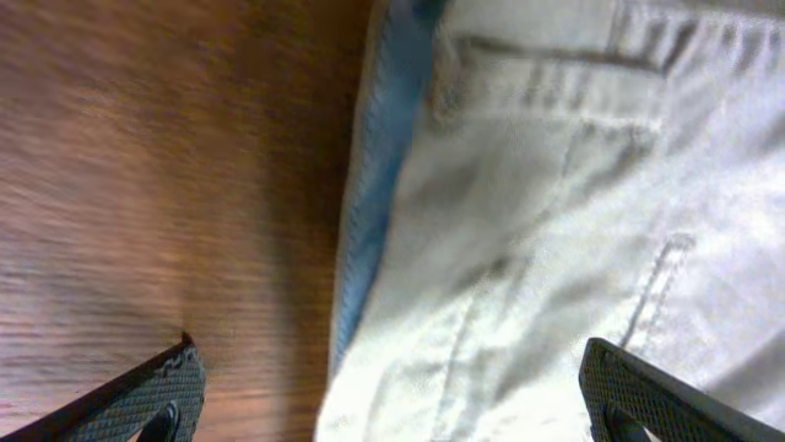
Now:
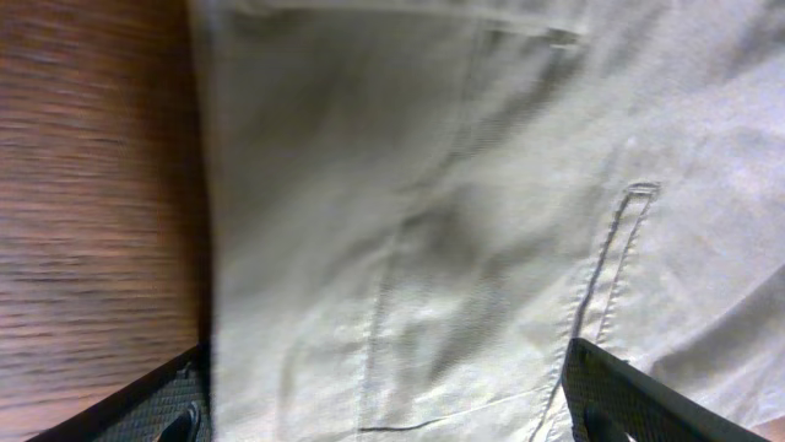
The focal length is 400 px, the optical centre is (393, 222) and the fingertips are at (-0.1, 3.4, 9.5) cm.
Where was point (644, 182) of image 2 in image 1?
[681, 232]
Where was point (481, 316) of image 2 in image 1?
[540, 345]
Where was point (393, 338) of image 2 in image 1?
[468, 361]
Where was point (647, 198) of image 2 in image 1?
[683, 247]
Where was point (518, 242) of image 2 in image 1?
[577, 282]
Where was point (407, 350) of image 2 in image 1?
[478, 373]
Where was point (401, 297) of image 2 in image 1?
[479, 326]
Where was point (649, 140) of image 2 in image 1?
[689, 198]
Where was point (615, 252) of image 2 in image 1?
[654, 293]
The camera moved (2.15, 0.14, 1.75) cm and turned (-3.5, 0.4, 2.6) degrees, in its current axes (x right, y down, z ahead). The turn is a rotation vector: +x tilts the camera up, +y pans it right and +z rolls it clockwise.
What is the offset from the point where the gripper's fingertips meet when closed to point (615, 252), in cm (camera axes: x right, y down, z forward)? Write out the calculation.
Same point in image 1: (654, 293)
Lens distortion: small, but the shift is too small to rely on once the turn is undone
Depth by eye ≈ 12.9 cm
Right of the camera = (x − centre x) × depth ÷ focal length = (615 − 393) × 12.9 ÷ 400 = 7.2 cm
Down from the camera = (y − centre y) × depth ÷ focal length = (252 − 222) × 12.9 ÷ 400 = 1.0 cm
Offset = (right, down, depth) − fingertips = (7.2, 1.0, 12.9) − (-0.1, 3.4, 9.5) = (7.3, -2.4, 3.4) cm
Between the fingers? no
